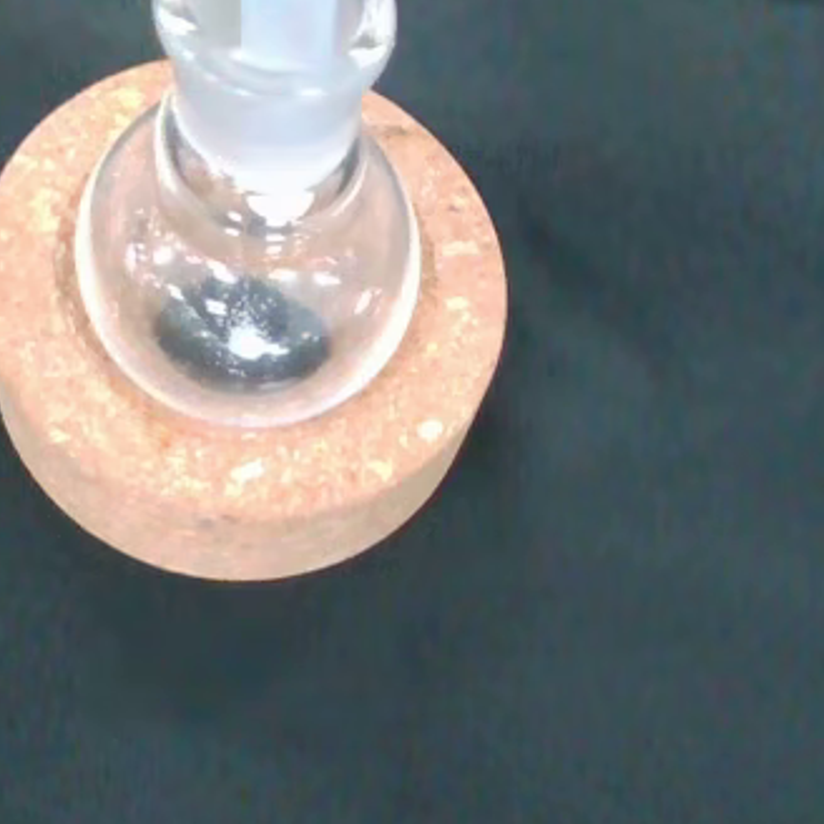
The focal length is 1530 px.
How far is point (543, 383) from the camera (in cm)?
26.2
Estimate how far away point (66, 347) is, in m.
0.217
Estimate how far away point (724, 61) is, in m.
0.293
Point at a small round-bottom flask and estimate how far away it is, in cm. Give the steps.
Position in the image: (247, 229)
Edges: (91, 180), (398, 180)
Size in pixels = 398 - 91 = 307 px
Physical size ≈ 4.3 cm
Distance from the camera = focal length × physical size / size in pixels = 1530 × 4.3 / 307 = 21.4 cm
